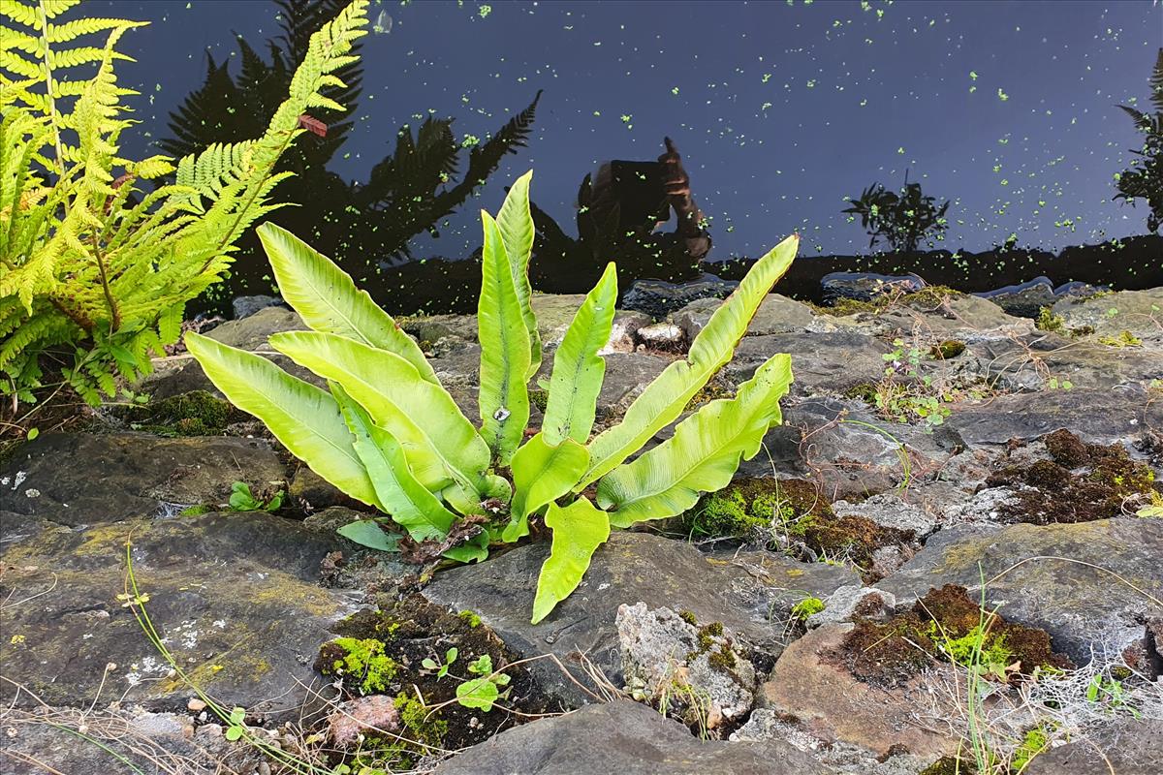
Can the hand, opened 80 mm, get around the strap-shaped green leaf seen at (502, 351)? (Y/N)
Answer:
Y.
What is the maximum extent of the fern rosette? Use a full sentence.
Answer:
Measured end to end, the fern rosette is approximately 388 mm.
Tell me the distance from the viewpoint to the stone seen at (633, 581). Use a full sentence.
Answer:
The stone seen at (633, 581) is at a depth of 574 mm.
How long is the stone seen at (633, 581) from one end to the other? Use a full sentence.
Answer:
The actual length of the stone seen at (633, 581) is close to 259 mm.
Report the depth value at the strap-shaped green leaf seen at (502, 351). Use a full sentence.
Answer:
In camera coordinates, the strap-shaped green leaf seen at (502, 351) has a depth of 680 mm.
